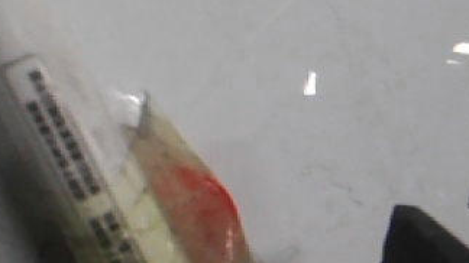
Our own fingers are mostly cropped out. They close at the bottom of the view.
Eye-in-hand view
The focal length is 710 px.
### Give the distance from the end effector fingertips to the marker at x=13, y=64. Measure in cm.
4.1 cm.

